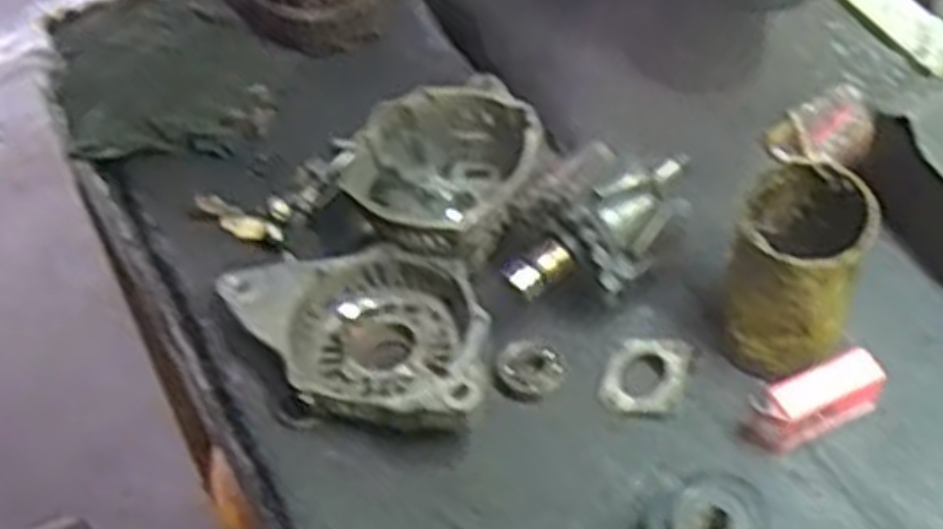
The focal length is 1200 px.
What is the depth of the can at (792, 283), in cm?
69.7
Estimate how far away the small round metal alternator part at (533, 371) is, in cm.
73.2
